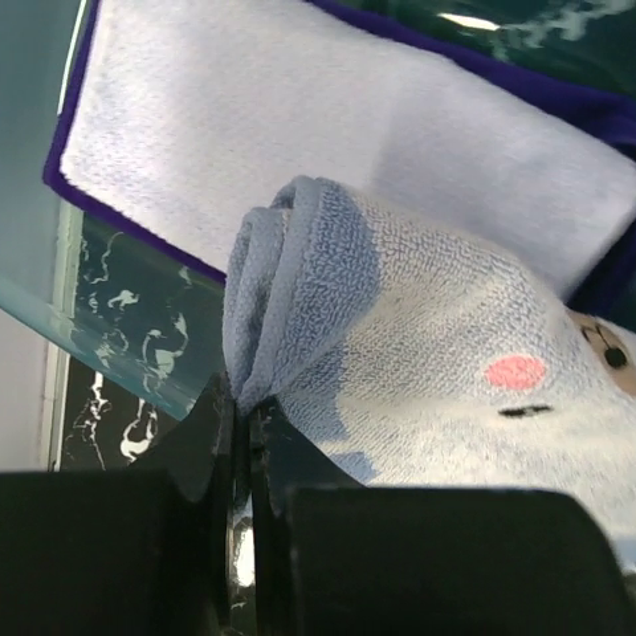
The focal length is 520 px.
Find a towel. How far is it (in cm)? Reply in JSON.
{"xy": [213, 100], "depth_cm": 23.6}
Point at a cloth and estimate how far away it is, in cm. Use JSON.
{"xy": [608, 115], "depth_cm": 20.8}
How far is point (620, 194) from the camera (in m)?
0.18
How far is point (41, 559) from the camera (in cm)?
3.1
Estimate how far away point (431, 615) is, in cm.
2.9
